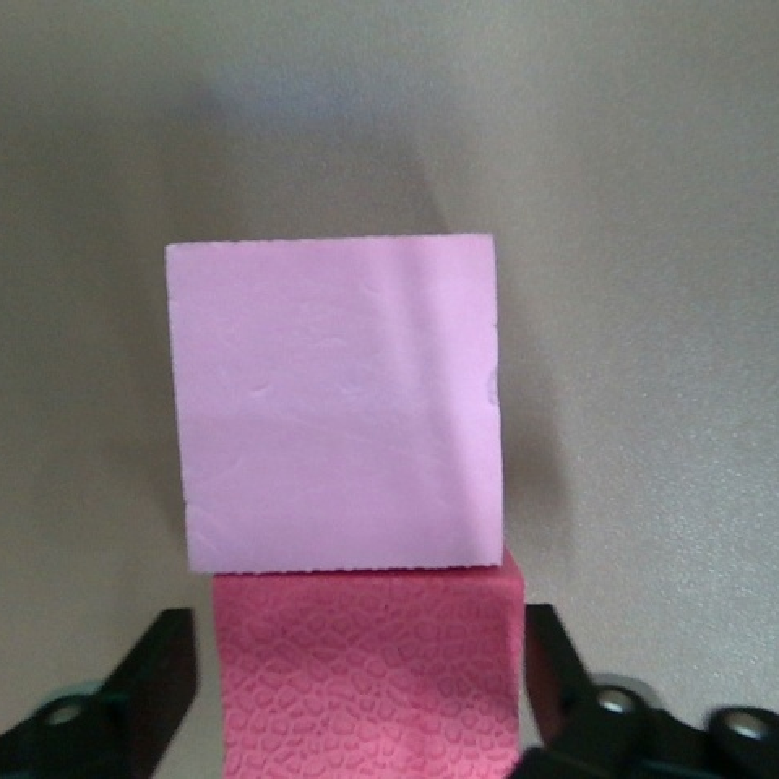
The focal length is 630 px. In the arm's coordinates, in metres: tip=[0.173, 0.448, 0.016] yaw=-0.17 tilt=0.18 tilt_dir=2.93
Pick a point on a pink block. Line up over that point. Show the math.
Pink block: pixel (382, 674)
Spot straight below the gripper: (360, 620)
Offset right in the image ≈ 0.014 m
Offset up in the image ≈ 0.009 m (as if seen from straight overhead; perspective puts the point's pixel below the landing spot)
Image right, in the arm's axes = (cos(yaw), sin(yaw)) = (cos(-0.17), sin(-0.17)) = (0.986, -0.169)
Image up, in the arm's axes = (-sin(yaw), cos(yaw)) = (0.169, 0.986)
Move = offset right * image right + offset up * image up = 0.014 * (0.986, -0.169) + 0.009 * (0.169, 0.986) = (0.015, 0.007) m
New position = tip + move = (0.173, 0.448) + (0.015, 0.007) = (0.188, 0.455) m
Length of the move = sqrt(0.015^2 + 0.007^2) = 0.017 m
Lined up already (within 0.02 m)? 0.017 < 0.02, so yes
